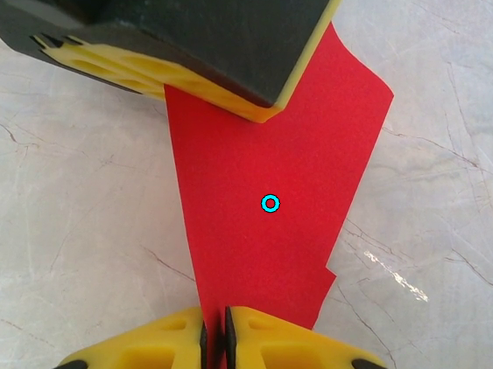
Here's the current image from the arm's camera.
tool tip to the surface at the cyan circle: 2 in
